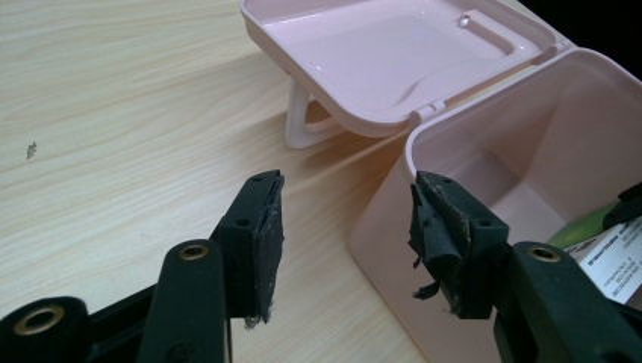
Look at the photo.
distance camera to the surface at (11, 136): 25.6 cm
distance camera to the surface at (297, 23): 25.7 cm
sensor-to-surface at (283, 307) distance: 23.2 cm
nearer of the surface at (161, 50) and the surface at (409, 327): the surface at (409, 327)
